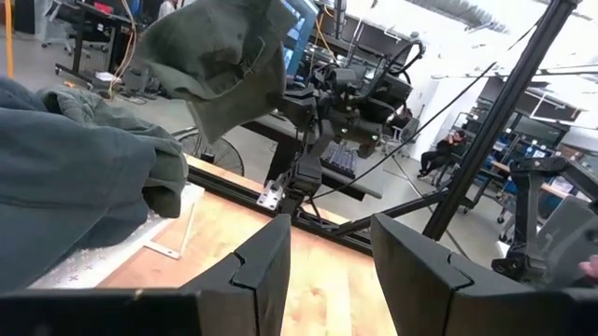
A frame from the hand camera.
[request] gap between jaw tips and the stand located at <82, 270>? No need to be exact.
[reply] Roughly 0.26 metres.
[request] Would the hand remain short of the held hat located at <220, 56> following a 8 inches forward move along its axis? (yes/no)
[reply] yes
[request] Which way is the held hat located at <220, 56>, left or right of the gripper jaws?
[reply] Left, as far as I can tell.
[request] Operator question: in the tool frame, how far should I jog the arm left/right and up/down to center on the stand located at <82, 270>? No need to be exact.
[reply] In the tool frame, pointing the fingers straight at the stand located at <82, 270> calls for a shift of 0.20 metres left and 0.11 metres down.
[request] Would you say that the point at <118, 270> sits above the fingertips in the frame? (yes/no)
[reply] No.
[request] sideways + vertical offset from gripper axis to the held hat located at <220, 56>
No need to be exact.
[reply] The gripper should go 0.11 metres left and 0.06 metres up.
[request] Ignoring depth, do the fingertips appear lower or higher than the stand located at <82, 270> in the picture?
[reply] The fingertips are higher in the picture.
